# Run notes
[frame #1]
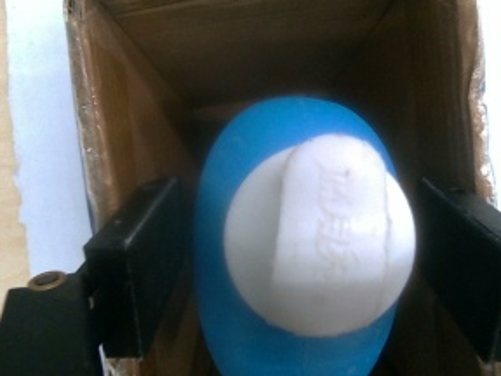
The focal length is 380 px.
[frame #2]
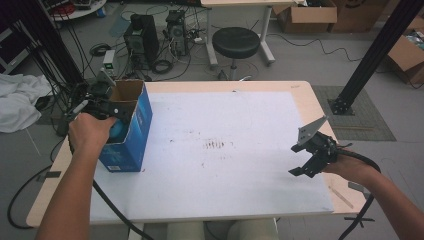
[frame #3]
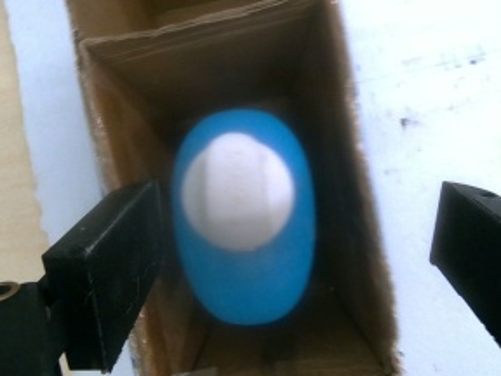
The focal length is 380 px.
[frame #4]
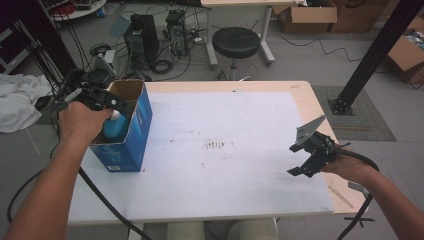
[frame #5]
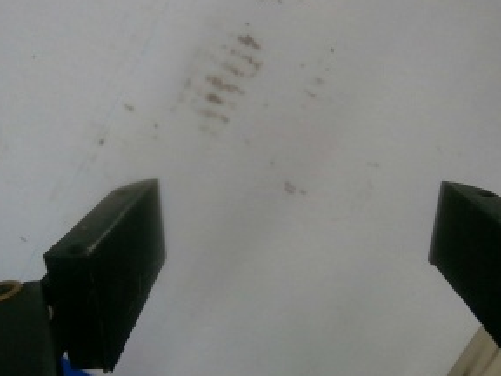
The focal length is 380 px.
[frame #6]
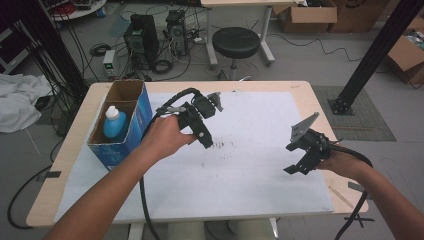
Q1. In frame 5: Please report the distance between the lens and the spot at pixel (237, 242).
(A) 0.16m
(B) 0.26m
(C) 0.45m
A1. (B) 0.26m

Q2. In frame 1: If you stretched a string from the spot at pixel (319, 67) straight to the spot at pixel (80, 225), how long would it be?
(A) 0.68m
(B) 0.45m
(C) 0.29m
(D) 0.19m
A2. (D) 0.19m

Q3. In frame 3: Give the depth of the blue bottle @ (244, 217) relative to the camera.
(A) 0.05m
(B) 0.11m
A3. (B) 0.11m

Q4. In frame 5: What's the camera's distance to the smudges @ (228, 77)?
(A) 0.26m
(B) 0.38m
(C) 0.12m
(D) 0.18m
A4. (A) 0.26m

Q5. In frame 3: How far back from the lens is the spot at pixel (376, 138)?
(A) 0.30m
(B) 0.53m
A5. (A) 0.30m

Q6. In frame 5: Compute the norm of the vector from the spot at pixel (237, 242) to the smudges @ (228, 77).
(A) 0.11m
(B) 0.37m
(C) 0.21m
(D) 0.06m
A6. (A) 0.11m

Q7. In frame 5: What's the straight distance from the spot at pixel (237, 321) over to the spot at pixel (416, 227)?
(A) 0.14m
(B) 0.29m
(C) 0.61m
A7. (A) 0.14m

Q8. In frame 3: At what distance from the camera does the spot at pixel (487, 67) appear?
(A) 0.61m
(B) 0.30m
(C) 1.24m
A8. (B) 0.30m

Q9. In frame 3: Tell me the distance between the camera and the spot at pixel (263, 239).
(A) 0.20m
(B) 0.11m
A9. (B) 0.11m

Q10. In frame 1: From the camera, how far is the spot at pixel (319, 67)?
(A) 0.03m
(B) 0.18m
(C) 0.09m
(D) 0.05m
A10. (B) 0.18m

